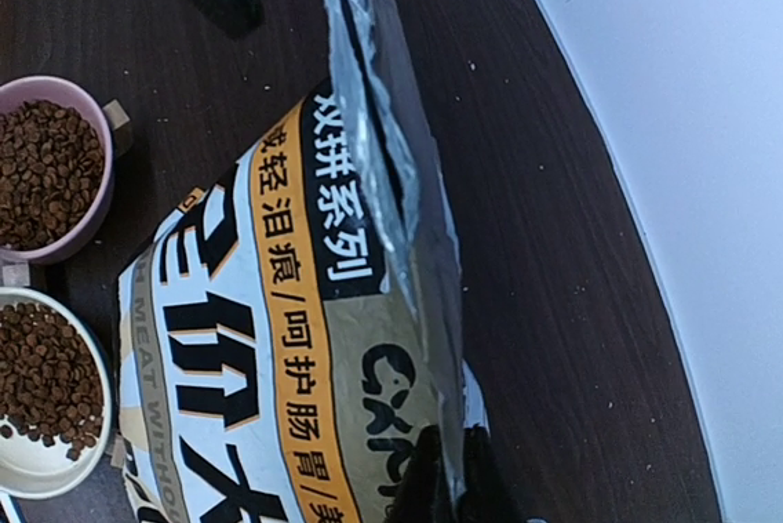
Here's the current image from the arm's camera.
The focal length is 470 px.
**Question:** Could you tell me how far to the left or right the kibble at (50,148) is from the fingers?
**Answer:** For the kibble at (50,148): 26.3 cm to the left.

**Question:** What forward distance along the gripper's pointing direction separates the fingertips from the kibble at (50,148)?
**Answer:** 15.8 cm ahead.

